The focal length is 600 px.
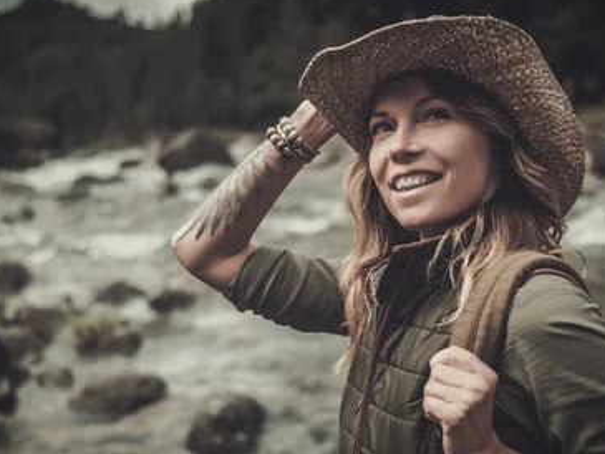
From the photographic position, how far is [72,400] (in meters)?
6.39

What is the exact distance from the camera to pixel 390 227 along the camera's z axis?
197 cm

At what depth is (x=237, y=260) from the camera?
2090 millimetres

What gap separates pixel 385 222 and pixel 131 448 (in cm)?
451

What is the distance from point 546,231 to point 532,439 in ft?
2.00

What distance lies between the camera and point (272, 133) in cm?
208

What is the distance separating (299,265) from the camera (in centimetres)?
211

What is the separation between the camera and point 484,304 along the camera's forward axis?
137 cm

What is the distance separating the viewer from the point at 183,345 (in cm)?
806

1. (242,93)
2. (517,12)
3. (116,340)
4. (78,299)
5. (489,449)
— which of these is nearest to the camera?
(489,449)

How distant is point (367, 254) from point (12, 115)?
6729 centimetres

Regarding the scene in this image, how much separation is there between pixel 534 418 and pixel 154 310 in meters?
8.57

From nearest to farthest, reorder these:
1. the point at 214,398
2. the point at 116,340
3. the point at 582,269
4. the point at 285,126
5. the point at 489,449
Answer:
the point at 489,449 < the point at 582,269 < the point at 285,126 < the point at 214,398 < the point at 116,340

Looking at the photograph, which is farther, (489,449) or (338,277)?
(338,277)

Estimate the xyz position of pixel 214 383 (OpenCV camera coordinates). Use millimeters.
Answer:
(-1020, 1820, 6938)

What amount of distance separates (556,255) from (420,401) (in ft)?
1.71

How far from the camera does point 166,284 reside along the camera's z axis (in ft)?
35.2

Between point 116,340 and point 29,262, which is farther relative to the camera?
point 29,262

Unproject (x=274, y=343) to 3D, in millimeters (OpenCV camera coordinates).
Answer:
(-377, 1566, 8011)

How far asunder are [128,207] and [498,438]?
57.8ft

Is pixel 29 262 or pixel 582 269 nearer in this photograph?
pixel 582 269

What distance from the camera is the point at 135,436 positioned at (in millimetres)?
5746

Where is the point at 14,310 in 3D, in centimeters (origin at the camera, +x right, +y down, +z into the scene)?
(-449, 131, 934)
